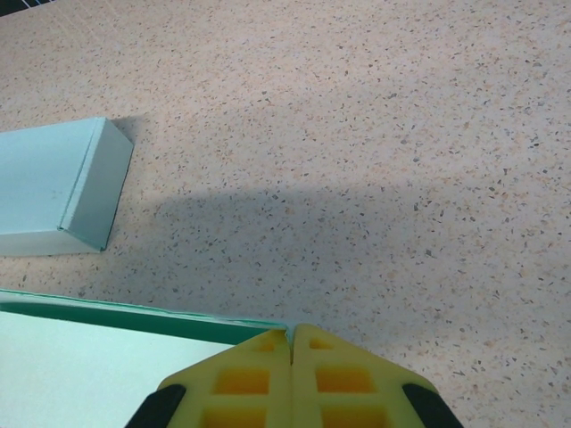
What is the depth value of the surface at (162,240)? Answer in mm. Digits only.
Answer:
269
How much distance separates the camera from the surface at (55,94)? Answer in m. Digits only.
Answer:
0.387
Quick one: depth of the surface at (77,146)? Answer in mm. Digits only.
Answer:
276
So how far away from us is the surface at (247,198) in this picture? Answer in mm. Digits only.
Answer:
265
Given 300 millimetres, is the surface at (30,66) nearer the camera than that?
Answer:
no
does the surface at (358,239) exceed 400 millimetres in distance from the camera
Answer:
no
